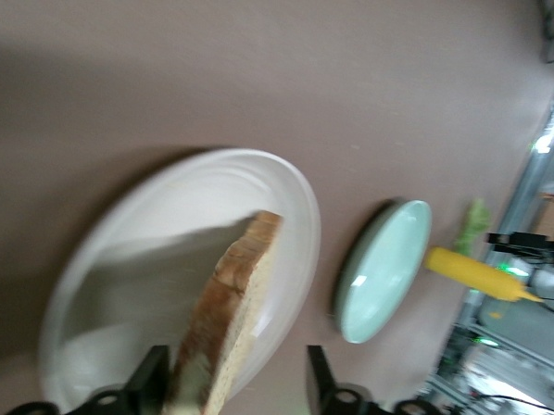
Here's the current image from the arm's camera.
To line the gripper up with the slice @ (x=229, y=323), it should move 0.2 cm to the left and 2.4 cm up.
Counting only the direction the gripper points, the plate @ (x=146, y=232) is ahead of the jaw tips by 3.9 cm.
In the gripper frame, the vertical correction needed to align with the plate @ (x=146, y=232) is 5.5 cm up.
